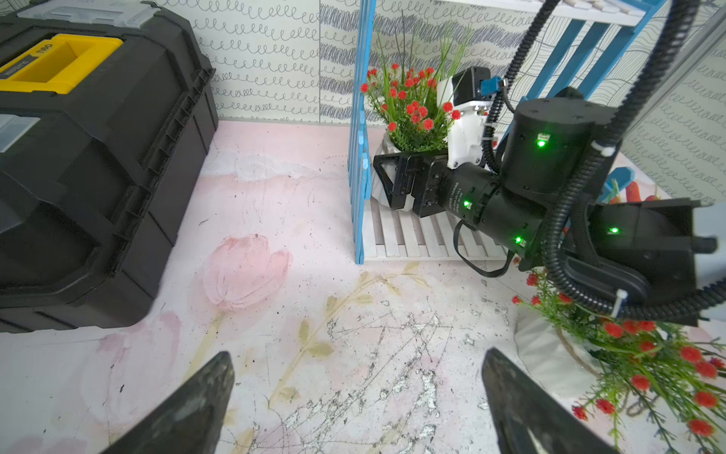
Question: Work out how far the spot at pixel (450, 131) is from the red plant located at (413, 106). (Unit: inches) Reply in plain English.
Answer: As the crow flies, the spot at pixel (450, 131) to the red plant located at (413, 106) is 1.8 inches.

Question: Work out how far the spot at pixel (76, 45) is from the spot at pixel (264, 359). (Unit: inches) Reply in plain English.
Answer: As the crow flies, the spot at pixel (76, 45) to the spot at pixel (264, 359) is 15.7 inches.

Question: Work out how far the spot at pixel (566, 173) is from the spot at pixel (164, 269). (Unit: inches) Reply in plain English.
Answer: As the crow flies, the spot at pixel (566, 173) to the spot at pixel (164, 269) is 17.2 inches.

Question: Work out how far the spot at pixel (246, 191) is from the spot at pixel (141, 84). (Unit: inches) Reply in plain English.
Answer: As the crow flies, the spot at pixel (246, 191) to the spot at pixel (141, 84) is 7.0 inches.

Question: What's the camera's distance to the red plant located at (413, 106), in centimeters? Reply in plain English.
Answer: The red plant located at (413, 106) is at a depth of 26.1 centimeters.

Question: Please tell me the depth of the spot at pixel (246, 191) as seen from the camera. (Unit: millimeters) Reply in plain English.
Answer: The spot at pixel (246, 191) sits 423 millimeters from the camera.

